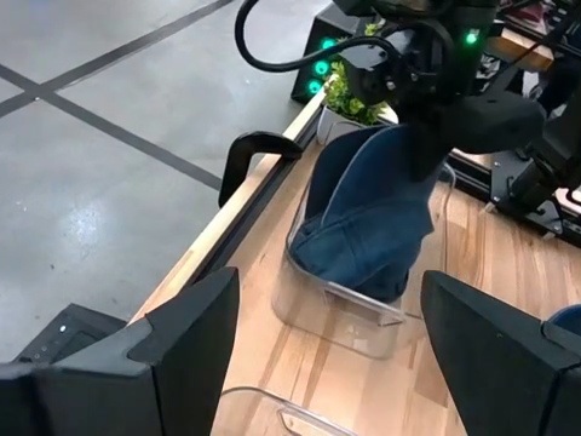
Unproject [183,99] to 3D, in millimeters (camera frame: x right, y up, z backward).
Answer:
(-561, 620, -2081)

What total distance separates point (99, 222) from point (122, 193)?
6.61 inches

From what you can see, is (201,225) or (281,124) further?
(281,124)

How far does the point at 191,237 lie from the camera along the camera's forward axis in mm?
1501

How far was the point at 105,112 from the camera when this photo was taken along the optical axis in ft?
6.083

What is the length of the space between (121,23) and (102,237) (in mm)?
1685

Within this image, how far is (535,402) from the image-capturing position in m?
0.063

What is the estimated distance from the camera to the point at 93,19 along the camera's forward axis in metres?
2.373

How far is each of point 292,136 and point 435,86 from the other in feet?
1.016

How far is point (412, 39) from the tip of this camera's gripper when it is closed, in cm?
26.9

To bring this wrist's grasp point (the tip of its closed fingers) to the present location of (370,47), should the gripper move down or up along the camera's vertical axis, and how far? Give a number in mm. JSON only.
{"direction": "up", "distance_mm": 158}

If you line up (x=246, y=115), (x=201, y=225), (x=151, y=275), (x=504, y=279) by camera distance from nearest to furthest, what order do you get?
(x=504, y=279), (x=151, y=275), (x=201, y=225), (x=246, y=115)

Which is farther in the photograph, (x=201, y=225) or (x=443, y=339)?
(x=201, y=225)

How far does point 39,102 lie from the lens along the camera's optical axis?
177.2 cm

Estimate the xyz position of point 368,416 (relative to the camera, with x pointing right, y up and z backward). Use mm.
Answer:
(76, -191, -373)

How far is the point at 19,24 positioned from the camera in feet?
7.009

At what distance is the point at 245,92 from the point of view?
7.513 ft

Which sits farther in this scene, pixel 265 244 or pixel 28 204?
pixel 28 204

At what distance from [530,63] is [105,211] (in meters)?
1.672

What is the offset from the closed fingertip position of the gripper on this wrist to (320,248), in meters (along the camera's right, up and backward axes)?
(0.017, -0.011, -0.290)

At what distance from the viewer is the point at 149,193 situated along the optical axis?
1.595 meters

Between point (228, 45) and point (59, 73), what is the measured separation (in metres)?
1.072

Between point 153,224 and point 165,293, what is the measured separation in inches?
46.22

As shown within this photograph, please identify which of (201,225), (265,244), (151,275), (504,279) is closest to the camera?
(265,244)

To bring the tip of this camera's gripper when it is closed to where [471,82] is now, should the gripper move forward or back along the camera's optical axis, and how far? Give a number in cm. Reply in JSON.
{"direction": "forward", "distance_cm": 20.9}

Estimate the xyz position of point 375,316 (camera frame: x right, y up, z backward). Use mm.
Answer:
(97, -112, -441)

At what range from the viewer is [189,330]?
0.227ft
